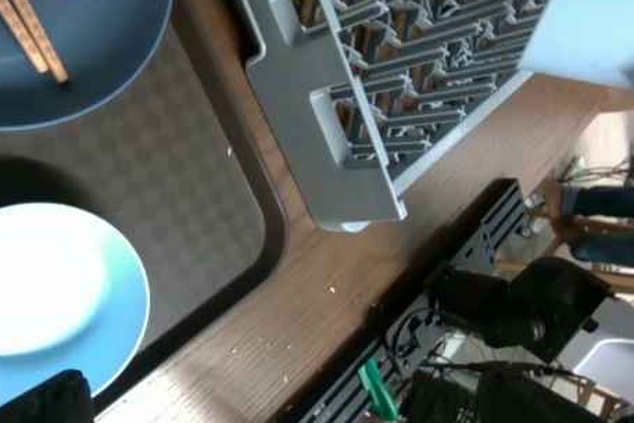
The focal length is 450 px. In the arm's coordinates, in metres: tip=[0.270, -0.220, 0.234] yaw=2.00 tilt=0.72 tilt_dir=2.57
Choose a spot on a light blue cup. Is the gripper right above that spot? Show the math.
Light blue cup: pixel (24, 308)
Where the gripper would land: (60, 256)
Gap right in the image ~ -0.021 m
Gap up in the image ~ -0.031 m
Image right, in the arm's axes = (cos(yaw), sin(yaw)) = (cos(2.00), sin(2.00)) = (-0.416, 0.909)
Image up, in the arm's axes = (-sin(yaw), cos(yaw)) = (-0.909, -0.416)
Move = gap right * image right + gap up * image up = -0.021 * (-0.416, 0.909) + (-0.031) * (-0.909, -0.416) = (0.037, -0.006) m
Goal = tip + move = (0.270, -0.220) + (0.037, -0.006) = (0.307, -0.226) m
Length of the move = sqrt(0.037**2 + (-0.006)**2) = 0.037 m
Lined up (within 0.02 m)? 0.037 >= 0.02, so no
